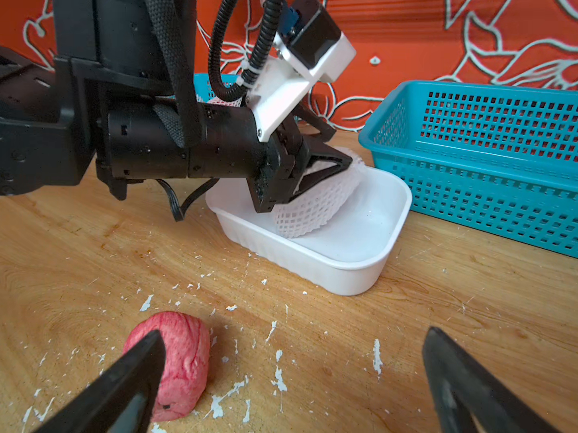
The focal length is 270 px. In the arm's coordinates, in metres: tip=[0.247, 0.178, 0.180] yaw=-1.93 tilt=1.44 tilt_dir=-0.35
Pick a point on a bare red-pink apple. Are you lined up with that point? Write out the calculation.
Bare red-pink apple: at (173, 362)
Going straight down, the gripper lands: below the image
Gap right in the image: about -0.102 m
Gap up in the image: about 0.047 m
Image right, in the arm's axes = (cos(yaw), sin(yaw)) = (cos(-1.93), sin(-1.93)) = (-0.352, -0.936)
Image up, in the arm's axes = (-sin(yaw), cos(yaw)) = (0.936, -0.352)
Move = gap right * image right + gap up * image up = -0.102 * (-0.352, -0.936) + 0.047 * (0.936, -0.352) = (0.080, 0.079) m
New position = tip + move = (0.247, 0.178) + (0.080, 0.079) = (0.327, 0.257) m
Length of the move = sqrt(0.080^2 + 0.079^2) = 0.112 m
Lined up (within 0.02 m)? 0.112 >= 0.02, so no
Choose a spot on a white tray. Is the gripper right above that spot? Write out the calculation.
White tray: at (334, 265)
Going straight down, the gripper lands: below the image
Gap right in the image: about 0.027 m
Gap up in the image: about 0.121 m
Image right, in the arm's axes = (cos(yaw), sin(yaw)) = (cos(-1.93), sin(-1.93)) = (-0.352, -0.936)
Image up, in the arm's axes = (-sin(yaw), cos(yaw)) = (0.936, -0.352)
Move = gap right * image right + gap up * image up = 0.027 * (-0.352, -0.936) + 0.121 * (0.936, -0.352) = (0.104, -0.068) m
New position = tip + move = (0.247, 0.178) + (0.104, -0.068) = (0.351, 0.110) m
Length of the move = sqrt(0.104^2 + (-0.068)^2) = 0.124 m
Lined up (within 0.02 m)? 0.124 >= 0.02, so no
